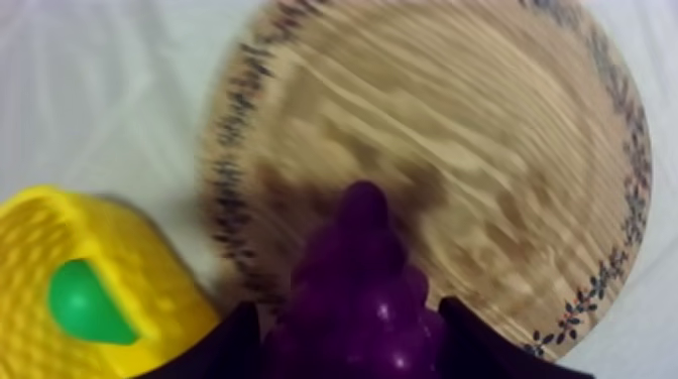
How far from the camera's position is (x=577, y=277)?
0.244 metres

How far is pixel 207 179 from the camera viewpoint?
0.907 feet

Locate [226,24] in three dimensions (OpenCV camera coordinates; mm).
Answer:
(-84, -126, 266)

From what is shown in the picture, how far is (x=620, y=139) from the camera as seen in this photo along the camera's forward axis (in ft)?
0.750

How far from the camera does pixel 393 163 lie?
0.257m

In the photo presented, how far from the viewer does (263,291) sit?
0.277 metres

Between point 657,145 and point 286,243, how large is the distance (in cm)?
29.5

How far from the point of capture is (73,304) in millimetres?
237

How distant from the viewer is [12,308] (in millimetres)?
220

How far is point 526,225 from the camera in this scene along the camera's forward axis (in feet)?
0.811

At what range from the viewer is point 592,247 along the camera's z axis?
0.788 ft

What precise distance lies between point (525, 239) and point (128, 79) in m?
0.332

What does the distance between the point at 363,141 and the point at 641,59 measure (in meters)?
0.228

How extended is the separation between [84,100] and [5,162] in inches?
6.10

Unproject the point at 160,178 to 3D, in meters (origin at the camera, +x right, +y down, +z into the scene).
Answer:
(-0.139, -0.011, 0.284)

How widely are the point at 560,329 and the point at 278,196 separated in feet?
0.769

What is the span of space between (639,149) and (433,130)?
0.164m

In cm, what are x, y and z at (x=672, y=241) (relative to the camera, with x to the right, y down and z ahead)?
(27.2, 4.0, 23.0)
